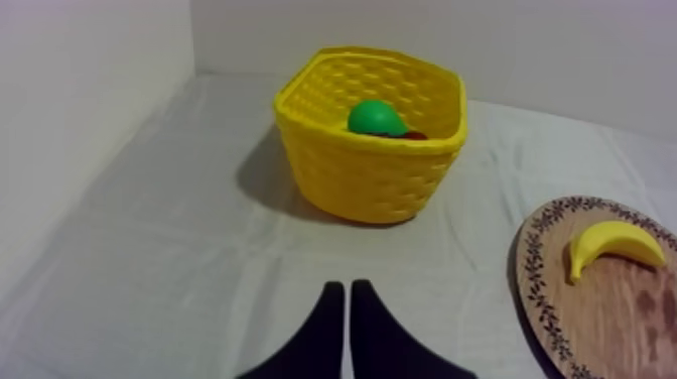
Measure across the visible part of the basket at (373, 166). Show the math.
Real size ≈ 17.3 cm
Edge pixels: (273, 101), (452, 163)
Apparent size = sqrt((452 - 273)^2 + (163 - 101)^2) = 189 px
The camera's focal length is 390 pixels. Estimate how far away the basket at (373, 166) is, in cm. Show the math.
Distance from the camera = focal length * real size / apparent size = 390 * 17.3 / 189 = 35.7 cm
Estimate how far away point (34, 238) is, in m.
0.323
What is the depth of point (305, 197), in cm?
41.8
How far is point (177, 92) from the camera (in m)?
0.609
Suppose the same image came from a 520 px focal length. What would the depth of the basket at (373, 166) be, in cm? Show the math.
Distance from the camera = focal length * real size / apparent size = 520 * 17.3 / 189 = 47.6 cm
